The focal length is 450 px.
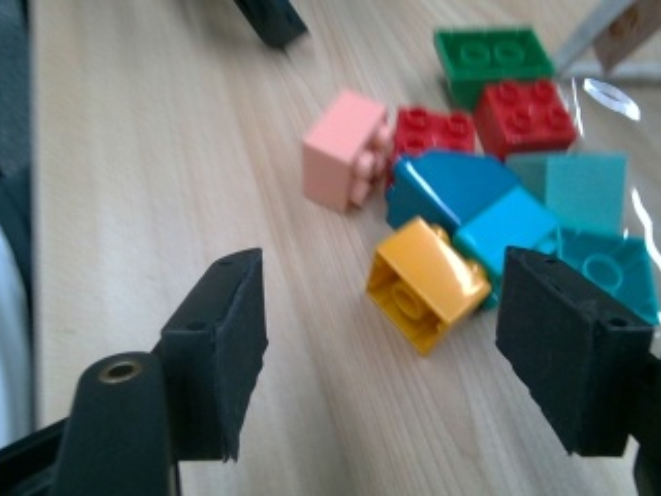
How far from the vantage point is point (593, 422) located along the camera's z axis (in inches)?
2.78

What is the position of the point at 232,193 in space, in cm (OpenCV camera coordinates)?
(-3.9, -2.2, 18.0)

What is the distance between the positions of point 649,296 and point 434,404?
0.077 metres

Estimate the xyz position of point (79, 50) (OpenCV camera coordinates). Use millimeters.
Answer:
(-119, -94, 216)

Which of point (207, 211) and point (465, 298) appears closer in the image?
point (465, 298)

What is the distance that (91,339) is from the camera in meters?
0.149

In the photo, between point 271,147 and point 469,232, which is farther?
point 271,147

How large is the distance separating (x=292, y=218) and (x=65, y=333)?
8.7 centimetres

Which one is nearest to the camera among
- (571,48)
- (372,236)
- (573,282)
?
(573,282)

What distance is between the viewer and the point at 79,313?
0.153m

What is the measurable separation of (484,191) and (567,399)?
0.286 ft

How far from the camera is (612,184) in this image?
0.528 feet

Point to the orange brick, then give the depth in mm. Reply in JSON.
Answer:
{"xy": [428, 282], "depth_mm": 132}

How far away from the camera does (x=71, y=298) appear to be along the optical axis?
0.156m

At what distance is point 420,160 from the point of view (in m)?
0.153

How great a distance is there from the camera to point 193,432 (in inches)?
2.81

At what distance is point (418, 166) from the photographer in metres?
0.152

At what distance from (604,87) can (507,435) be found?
0.181 metres
